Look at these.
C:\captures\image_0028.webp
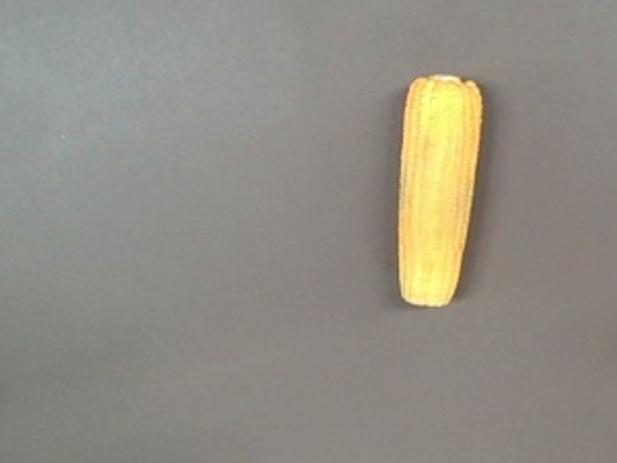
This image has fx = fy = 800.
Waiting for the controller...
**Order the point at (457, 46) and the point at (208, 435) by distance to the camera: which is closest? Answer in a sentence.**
The nearer to the camera, of the point at (457, 46) and the point at (208, 435), is the point at (457, 46).

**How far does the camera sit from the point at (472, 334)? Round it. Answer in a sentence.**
From where the picture was taken, the point at (472, 334) is about 58 centimeters away.

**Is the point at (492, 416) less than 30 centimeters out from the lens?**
No

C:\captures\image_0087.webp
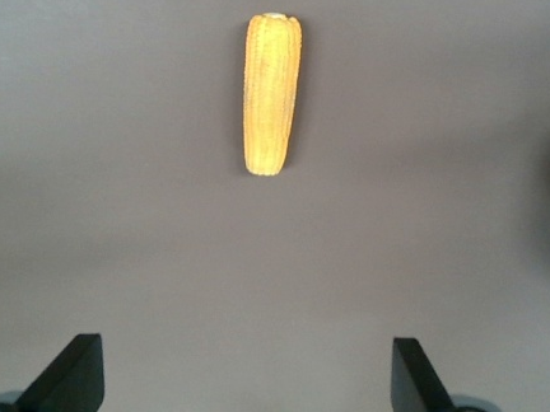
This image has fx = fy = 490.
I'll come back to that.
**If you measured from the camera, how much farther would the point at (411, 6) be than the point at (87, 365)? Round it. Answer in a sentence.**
The camera's distance to the point at (411, 6) is greater than its distance to the point at (87, 365) by 32 centimeters.

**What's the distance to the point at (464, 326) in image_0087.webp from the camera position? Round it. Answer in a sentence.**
The point at (464, 326) in image_0087.webp lies at roughly 61 centimeters from the camera.

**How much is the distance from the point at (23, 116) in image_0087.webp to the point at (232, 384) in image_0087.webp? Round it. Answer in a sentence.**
The 3D distance between the point at (23, 116) in image_0087.webp and the point at (232, 384) in image_0087.webp comes to 41 centimeters.

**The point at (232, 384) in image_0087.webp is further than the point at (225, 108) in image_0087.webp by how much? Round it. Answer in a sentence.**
How much farther the point at (232, 384) in image_0087.webp is than the point at (225, 108) in image_0087.webp from the camera: 14 centimeters.

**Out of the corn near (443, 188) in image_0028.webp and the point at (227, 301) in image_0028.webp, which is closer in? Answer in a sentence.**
The nearer to the camera, of the corn near (443, 188) in image_0028.webp and the point at (227, 301) in image_0028.webp, is the corn near (443, 188) in image_0028.webp.

